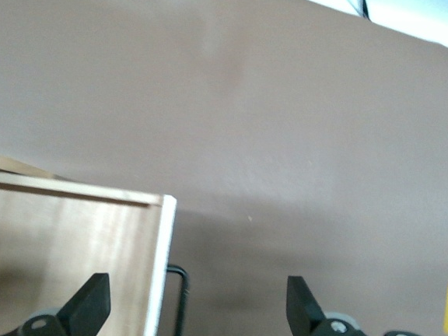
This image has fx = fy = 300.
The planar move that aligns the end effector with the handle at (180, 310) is 4.7 cm left and 16.6 cm down.
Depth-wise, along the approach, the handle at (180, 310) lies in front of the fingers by 28.5 cm.
